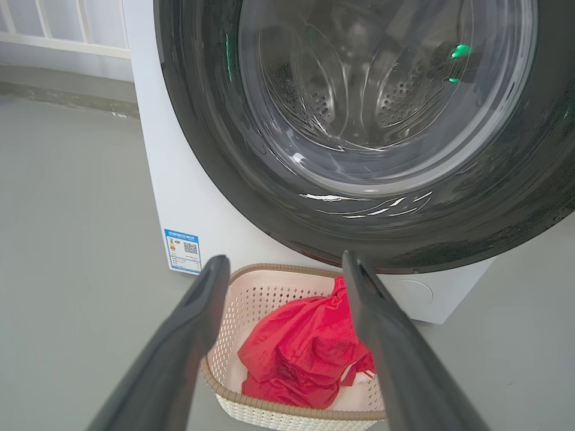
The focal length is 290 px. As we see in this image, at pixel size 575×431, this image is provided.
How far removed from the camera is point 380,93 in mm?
358

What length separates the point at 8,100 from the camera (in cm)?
110.2

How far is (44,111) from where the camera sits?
3.501 ft

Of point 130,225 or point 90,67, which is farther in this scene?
point 90,67

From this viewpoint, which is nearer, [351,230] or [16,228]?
[351,230]

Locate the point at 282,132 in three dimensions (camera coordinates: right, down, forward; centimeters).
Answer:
(-0.6, -11.3, 39.9)

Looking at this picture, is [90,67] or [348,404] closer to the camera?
[348,404]

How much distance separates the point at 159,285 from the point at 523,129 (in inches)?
24.84

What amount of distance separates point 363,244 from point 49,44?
1.323 metres

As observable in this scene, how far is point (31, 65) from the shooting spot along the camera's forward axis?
1108 millimetres

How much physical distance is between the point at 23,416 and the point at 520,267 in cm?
104.4

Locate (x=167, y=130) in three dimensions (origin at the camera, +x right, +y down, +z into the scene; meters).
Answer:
(-0.163, -0.116, 0.399)

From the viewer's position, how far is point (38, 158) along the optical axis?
842 mm

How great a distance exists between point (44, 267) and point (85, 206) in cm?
19.6

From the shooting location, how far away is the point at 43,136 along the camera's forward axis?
3.048 ft

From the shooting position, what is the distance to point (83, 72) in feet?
3.616

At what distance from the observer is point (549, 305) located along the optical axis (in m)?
0.648

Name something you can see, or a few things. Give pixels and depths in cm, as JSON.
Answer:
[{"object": "white railing", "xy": [32, 40], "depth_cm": 102.0}, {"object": "steel drum", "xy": [354, 90], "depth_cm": 36.4}]
